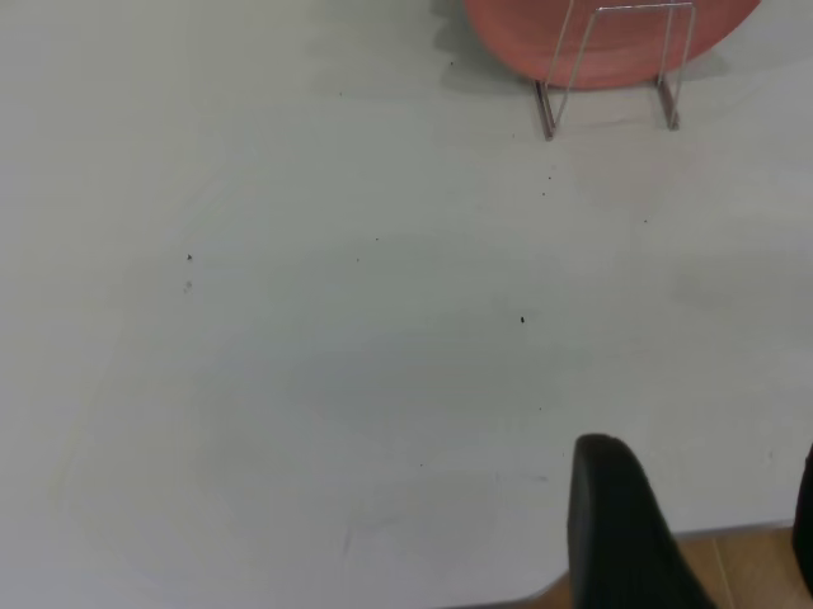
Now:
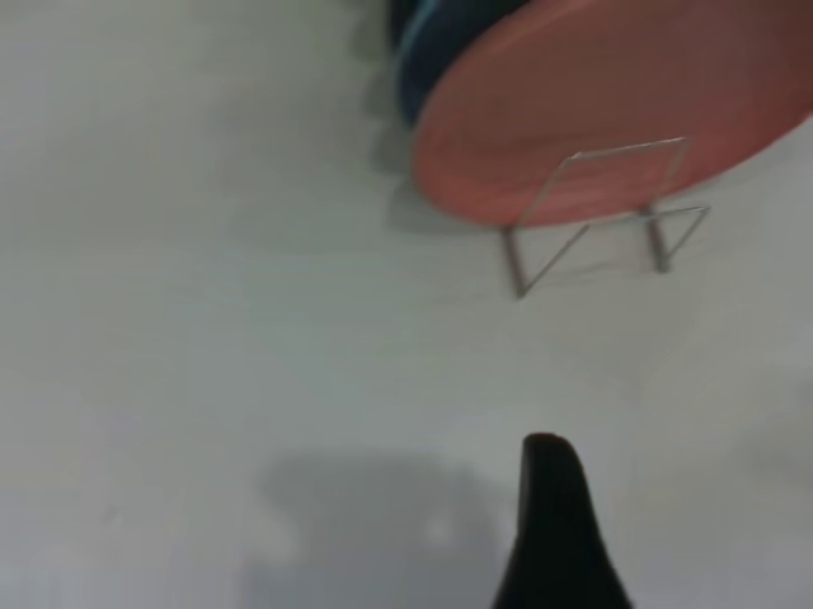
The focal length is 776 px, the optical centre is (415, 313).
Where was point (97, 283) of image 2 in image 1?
[201, 108]
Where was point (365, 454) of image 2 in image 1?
[401, 242]
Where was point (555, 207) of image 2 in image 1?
[582, 67]
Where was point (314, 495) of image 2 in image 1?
[354, 267]
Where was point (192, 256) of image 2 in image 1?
[279, 96]
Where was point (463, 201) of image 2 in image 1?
[503, 43]
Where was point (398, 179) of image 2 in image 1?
[453, 55]
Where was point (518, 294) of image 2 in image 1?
[547, 139]
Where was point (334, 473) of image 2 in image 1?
[374, 253]
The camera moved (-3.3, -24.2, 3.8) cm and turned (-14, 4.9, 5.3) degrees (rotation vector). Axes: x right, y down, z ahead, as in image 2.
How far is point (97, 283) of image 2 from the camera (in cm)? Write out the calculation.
Match in image 1: (201, 108)
Lens distortion: small
With the camera's turn undone = (201, 108) rotated by (14, -4.9, -5.3) degrees = (71, -96)
Disparity in y = -96 - 283 = -379 px
Pixels from centre = -96 - 313 = -409 px
Depth = (focal length * move down - pixels from centre * move ahead) / disparity = (776 * (-24.2) - (-409) * 3.8) / (-379) = (-18779.2 - (-1554.2)) / (-379) = -17225 / (-379) = 45.4 cm
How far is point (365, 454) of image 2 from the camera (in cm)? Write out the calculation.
Match in image 1: (401, 242)
Lens distortion: small
With the camera's turn undone = (401, 242) rotated by (14, -4.9, -5.3) degrees = (315, 46)
Disparity in y = 46 - 454 = -408 px
Pixels from centre = 46 - 313 = -267 px
Depth = (focal length * move down - pixels from centre * move ahead) / disparity = (776 * (-24.2) - (-267) * 3.8) / (-408) = (-18779.2 - (-1014.6)) / (-408) = -17764.6 / (-408) = 43.5 cm
